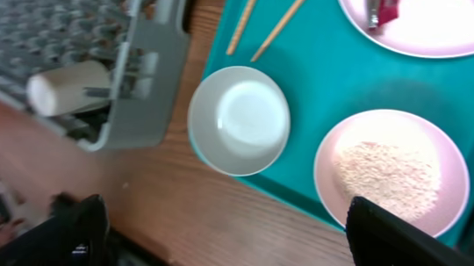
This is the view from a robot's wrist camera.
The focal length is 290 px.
If the gripper visits the white cup and then comes home, is the outward part of the trip rightward as seen from the wrist camera?
Answer: no
To extend this photo's scene beyond the gripper, continuing away from the white cup, should I add canvas on the left or right edge?
Answer: right
